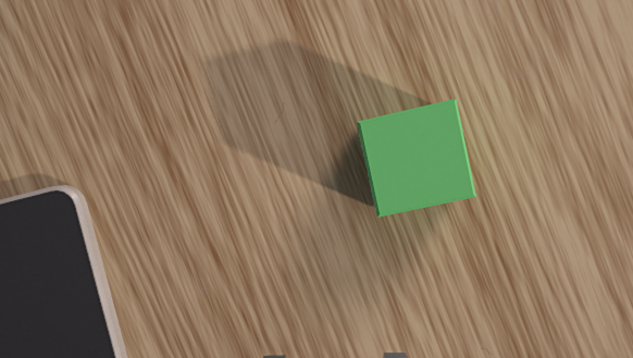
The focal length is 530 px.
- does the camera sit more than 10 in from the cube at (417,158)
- No.
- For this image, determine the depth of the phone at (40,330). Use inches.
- Looks like 9.1 in.
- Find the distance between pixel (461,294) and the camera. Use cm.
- The depth is 22.3 cm.
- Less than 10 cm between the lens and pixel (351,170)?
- No.
